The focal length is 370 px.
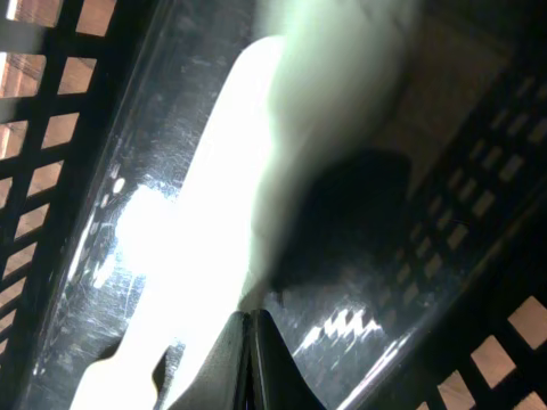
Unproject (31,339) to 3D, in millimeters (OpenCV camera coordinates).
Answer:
(-94, 53, 137)

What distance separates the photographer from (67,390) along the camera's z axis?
0.14 metres

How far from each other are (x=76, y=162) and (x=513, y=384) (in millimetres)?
147

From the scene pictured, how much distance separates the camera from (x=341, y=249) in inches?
4.71

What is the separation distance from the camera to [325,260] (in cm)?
12.1

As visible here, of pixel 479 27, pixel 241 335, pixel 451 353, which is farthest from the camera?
pixel 451 353

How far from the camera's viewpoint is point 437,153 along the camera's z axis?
0.11 meters

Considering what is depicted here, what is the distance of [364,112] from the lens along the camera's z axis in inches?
4.18

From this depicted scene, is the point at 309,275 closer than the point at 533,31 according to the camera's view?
No

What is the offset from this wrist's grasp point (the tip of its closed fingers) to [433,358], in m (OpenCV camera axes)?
(0.058, 0.014, 0.026)

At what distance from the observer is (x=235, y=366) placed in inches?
2.49

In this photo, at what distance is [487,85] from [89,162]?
4.54 inches

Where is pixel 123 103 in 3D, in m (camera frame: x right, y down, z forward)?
(-0.044, -0.030, 0.106)

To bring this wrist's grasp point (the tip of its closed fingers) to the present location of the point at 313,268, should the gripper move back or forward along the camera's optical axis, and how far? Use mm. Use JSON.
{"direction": "forward", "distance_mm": 27}

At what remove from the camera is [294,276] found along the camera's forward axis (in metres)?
0.12

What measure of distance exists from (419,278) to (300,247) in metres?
0.04

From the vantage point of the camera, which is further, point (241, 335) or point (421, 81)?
point (421, 81)

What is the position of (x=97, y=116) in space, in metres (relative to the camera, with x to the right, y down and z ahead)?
(-0.052, -0.026, 0.104)

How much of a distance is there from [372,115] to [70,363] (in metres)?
0.14

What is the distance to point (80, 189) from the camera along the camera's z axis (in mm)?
114

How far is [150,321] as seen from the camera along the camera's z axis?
12.8cm

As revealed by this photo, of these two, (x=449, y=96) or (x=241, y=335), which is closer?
(x=241, y=335)

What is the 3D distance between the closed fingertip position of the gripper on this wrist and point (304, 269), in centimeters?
3.4

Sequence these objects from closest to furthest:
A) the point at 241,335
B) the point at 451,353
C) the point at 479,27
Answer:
the point at 241,335, the point at 479,27, the point at 451,353

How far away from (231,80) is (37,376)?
0.14 m

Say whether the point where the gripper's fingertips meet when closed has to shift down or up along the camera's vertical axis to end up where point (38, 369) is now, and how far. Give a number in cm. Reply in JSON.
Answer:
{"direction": "down", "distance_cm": 3.2}

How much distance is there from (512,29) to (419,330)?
0.09 m
